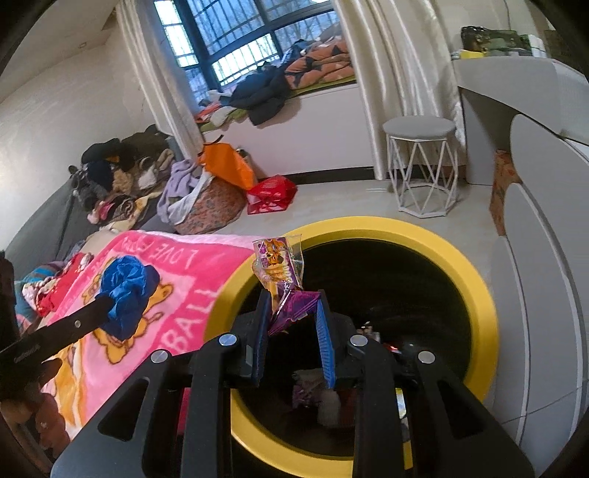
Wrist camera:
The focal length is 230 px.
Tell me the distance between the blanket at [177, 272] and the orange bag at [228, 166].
1.252 m
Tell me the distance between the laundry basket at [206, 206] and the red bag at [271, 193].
0.440 m
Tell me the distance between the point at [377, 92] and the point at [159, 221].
1.700 m
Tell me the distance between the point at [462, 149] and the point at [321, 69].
0.896 m
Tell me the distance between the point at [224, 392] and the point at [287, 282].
0.081 m
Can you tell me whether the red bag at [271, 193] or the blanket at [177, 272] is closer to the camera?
The blanket
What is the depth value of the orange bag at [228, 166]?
1.462 m
